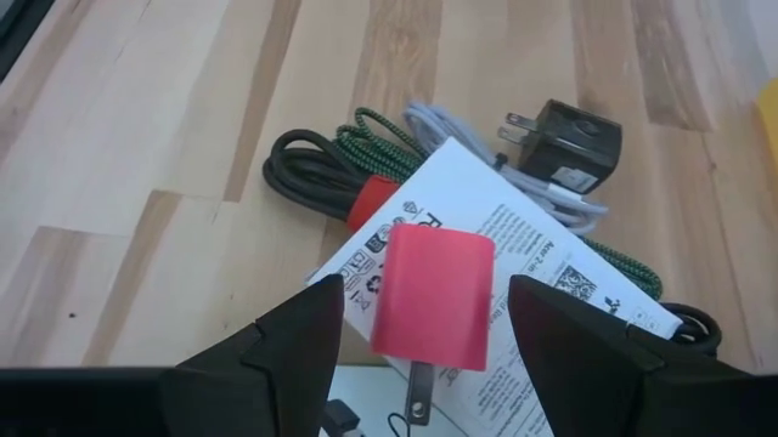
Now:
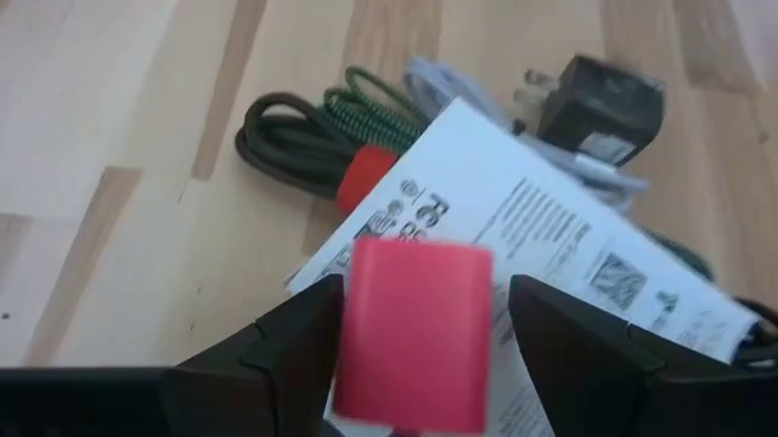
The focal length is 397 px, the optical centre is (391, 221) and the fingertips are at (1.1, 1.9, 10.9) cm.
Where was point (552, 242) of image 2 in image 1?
[523, 254]
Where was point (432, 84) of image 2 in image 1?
[428, 123]
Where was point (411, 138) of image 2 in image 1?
[410, 170]
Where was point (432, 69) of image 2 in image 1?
[428, 111]
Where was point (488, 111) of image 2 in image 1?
[474, 147]
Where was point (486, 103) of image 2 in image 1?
[474, 141]
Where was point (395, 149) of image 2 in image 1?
[397, 178]
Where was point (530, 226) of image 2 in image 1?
[506, 241]
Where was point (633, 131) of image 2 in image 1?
[595, 166]
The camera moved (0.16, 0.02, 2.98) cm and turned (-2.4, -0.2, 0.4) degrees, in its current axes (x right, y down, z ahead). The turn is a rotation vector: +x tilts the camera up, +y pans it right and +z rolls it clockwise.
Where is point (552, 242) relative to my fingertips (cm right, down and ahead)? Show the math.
In image 1: (523, 254)
Lens distortion: small
Corrected for the turn = (523, 254) rotated by (2.4, 0.2, -0.4) degrees = (524, 236)
Disparity in x = 524 - 552 = -28 px
Pixels from centre = 524 - 391 = 133 px
Depth = (focal length * move right - pixels from centre * move ahead) / disparity = (397 * 0.16 - 133 * 2.98) / (-28) = (63.52 - 396.34) / (-28) = -332.82 / (-28) = 11.9 cm
Right of the camera = (x - centre x) * depth / focal length = (552 - 391) * 11.9 / 397 = 4.8 cm
Down from the camera = (y - centre y) * depth / focal length = (242 - 221) * 11.9 / 397 = 0.6 cm
From the fingertips = (right, down, depth) - fingertips = (4.8, 0.6, 11.9) - (1.1, 1.9, 10.9) = (3.7, -1.3, 1.0) cm
If I closed now, would that point be between the fingertips? maybe
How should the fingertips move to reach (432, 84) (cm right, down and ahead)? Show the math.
In image 1: (428, 123)
Lens distortion: small
Corrected for the turn = (428, 123) rotated by (2.4, 0.2, -0.4) degrees = (429, 105)
Disparity in y = 105 - 84 = 21 px
Pixels from centre = 105 - 221 = -116 px
Depth = (focal length * move down - pixels from centre * move ahead) / disparity = (397 * 0.02 - (-116) * 2.98) / 21 = (7.94 - (-345.68)) / 21 = 353.62 / 21 = 16.8 cm
Right of the camera = (x - centre x) * depth / focal length = (432 - 391) * 16.8 / 397 = 1.7 cm
Down from the camera = (y - centre y) * depth / focal length = (84 - 221) * 16.8 / 397 = -5.8 cm
From the fingertips = (right, down, depth) - fingertips = (1.7, -5.8, 16.8) - (1.1, 1.9, 10.9) = (0.6, -7.7, 5.9) cm
If I closed now, would that point be between the fingertips? no
